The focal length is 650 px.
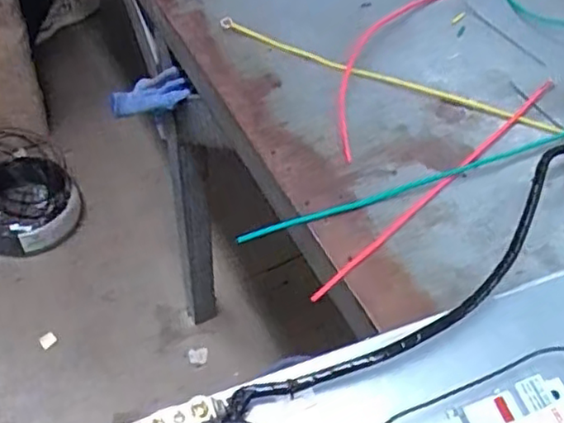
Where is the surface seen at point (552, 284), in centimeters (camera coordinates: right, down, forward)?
(18.3, 4.9, 43.3)

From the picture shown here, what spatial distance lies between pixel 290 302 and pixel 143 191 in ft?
1.406

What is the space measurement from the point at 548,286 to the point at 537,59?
0.296 meters

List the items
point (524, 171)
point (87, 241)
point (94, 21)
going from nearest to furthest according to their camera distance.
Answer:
1. point (524, 171)
2. point (87, 241)
3. point (94, 21)

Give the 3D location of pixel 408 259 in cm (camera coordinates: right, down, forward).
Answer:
(9.3, 3.5, 47.3)

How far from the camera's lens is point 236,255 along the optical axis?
1.035m

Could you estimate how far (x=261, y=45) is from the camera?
0.613 meters

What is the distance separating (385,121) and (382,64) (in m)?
0.072

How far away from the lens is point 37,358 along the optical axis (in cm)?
107.2

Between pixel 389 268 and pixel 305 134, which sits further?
pixel 305 134

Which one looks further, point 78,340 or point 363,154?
point 78,340

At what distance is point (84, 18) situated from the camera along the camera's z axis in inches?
58.90

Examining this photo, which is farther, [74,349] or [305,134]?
[74,349]

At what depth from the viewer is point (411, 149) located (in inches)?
21.44

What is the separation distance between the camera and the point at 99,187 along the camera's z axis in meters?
1.335

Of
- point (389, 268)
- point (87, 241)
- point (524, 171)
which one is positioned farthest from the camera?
point (87, 241)

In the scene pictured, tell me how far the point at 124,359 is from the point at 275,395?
766mm

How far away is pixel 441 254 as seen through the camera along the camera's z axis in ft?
1.571

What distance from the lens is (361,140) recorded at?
0.540m

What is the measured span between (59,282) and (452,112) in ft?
2.665

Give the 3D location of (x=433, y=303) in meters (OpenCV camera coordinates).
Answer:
(0.106, 0.064, 0.450)

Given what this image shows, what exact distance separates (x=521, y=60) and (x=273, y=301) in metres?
0.618

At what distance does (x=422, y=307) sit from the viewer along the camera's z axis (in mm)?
449
